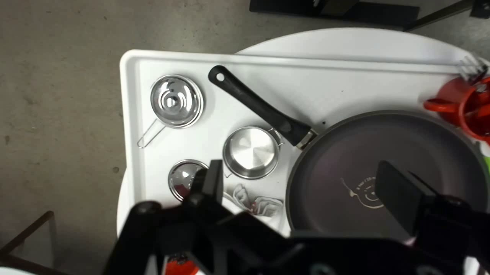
How wide is the silver lid @ (177, 101) from the gripper's point of view? I need it in centimeters.
=> 9.6 cm
Could you check which is nearer to the camera, the silver lid @ (177, 101) or the red mug @ (461, 105)?
=> the red mug
What is the true 3D distance from the red mug @ (461, 105) to the silver lid @ (177, 101)? I need it in centimeters.
=> 42.1 cm
